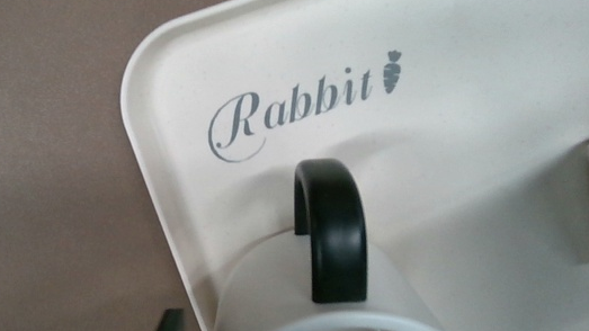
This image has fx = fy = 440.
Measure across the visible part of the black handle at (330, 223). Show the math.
Real size ≈ 4.5 cm
Edges: (326, 159), (335, 302)
Apparent size = sqrt((335 - 326)^2 + (302 - 159)^2) = 143 px
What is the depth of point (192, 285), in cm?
20.2
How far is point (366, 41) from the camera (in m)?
0.177
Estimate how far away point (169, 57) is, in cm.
18.1
